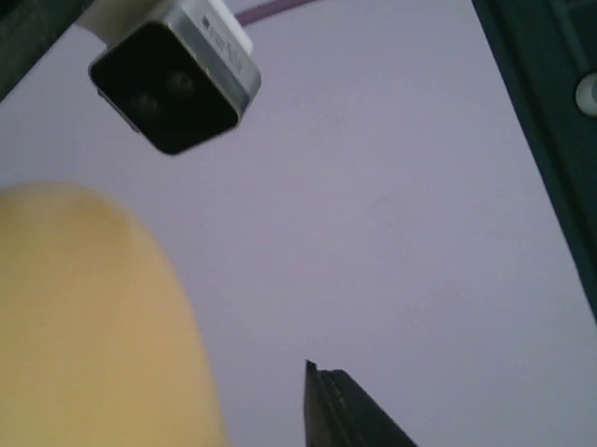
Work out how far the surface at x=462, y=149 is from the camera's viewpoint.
About 0.660m
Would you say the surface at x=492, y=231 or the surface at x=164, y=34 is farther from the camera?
The surface at x=492, y=231
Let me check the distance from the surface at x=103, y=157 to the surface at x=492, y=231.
About 0.512m
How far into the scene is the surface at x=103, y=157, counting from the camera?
About 0.527m
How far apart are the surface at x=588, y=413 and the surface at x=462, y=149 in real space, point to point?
About 0.391m
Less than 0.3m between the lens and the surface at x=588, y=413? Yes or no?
No
